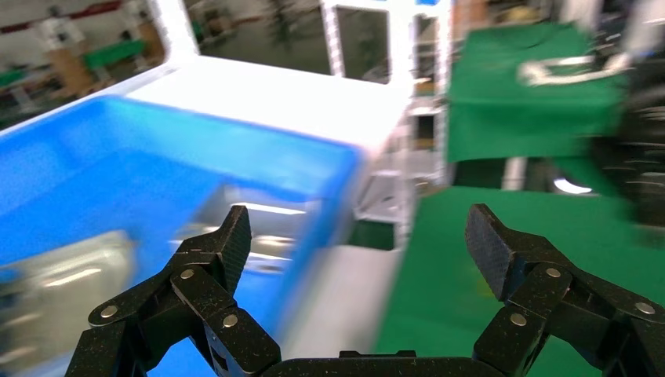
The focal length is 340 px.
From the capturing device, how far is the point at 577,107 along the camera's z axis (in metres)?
1.427

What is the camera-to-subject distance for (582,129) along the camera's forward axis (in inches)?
57.18

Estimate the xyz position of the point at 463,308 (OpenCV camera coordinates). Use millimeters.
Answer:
(228, 203, 597)

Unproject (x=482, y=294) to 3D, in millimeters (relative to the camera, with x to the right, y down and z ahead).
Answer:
(271, 185, 617)

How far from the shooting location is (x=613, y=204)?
0.750m

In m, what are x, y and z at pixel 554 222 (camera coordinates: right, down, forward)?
(0.477, 0.065, 0.733)

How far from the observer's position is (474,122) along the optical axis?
1.630 m

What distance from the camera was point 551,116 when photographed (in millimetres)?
1490

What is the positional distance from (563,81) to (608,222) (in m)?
1.200

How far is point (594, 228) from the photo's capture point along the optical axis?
70.3 cm

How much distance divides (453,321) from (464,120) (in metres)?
1.280

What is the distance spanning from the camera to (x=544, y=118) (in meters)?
1.504

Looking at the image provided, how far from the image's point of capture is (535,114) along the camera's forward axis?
151.3 centimetres

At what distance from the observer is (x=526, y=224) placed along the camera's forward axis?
744mm
